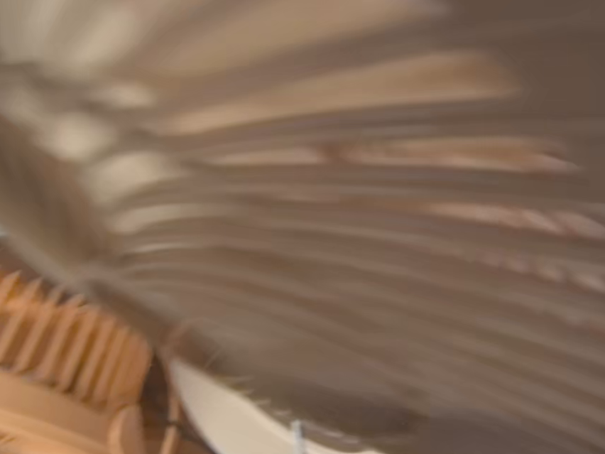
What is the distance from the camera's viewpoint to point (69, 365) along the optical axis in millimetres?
239

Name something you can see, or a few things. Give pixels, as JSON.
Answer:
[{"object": "beige fan", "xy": [349, 149]}]

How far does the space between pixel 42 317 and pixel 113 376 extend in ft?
0.156

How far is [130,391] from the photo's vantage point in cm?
26.0

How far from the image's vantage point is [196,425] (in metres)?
0.318

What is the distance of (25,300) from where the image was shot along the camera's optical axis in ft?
0.848

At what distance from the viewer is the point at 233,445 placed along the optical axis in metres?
0.309

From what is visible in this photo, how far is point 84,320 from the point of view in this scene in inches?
10.23

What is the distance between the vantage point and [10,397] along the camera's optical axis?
209 millimetres

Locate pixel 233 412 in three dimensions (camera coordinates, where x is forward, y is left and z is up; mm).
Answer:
(316, 46, -116)

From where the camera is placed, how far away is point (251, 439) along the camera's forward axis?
12.18 inches

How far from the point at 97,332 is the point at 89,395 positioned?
3.3 centimetres

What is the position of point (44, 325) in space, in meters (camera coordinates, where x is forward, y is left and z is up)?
(0.249, 0.135, -0.048)
